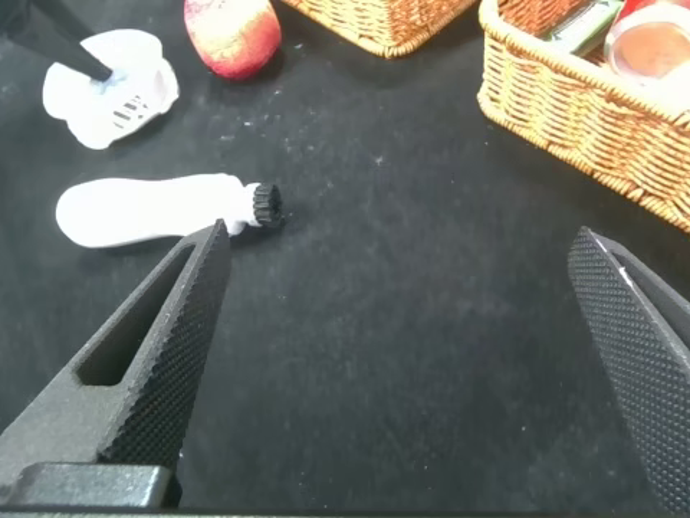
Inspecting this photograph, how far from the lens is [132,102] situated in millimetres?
365

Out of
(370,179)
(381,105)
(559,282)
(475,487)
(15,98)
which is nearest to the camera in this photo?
(475,487)

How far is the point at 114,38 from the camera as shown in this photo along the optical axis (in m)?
0.39

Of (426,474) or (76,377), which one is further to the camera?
(426,474)

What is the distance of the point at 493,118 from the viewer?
0.31 m

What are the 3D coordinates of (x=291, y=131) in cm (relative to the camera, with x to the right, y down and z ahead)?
(-4.0, -9.5, 35.2)

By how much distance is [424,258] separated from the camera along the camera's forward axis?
272 millimetres

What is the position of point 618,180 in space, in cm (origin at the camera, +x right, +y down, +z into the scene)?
(15.8, -4.5, 26.1)

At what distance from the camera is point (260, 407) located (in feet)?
0.82

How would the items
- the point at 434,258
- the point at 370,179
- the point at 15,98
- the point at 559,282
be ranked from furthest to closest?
the point at 15,98
the point at 370,179
the point at 434,258
the point at 559,282

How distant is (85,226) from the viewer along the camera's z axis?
1.015ft

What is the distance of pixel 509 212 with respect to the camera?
27.4 centimetres

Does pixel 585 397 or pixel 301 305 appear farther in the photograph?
pixel 301 305

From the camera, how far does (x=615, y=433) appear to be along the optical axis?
0.668ft

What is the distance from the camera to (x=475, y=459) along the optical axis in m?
0.21

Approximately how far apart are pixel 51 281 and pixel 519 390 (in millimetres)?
311

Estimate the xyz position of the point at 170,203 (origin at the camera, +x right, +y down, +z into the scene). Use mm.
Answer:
(-111, -35, 302)

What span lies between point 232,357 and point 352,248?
0.10 m

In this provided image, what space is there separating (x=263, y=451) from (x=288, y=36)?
342 mm

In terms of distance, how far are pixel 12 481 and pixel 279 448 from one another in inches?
7.20

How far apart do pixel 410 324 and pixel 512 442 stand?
3.03 inches

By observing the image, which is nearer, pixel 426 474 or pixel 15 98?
pixel 426 474

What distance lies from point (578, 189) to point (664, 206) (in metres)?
0.05
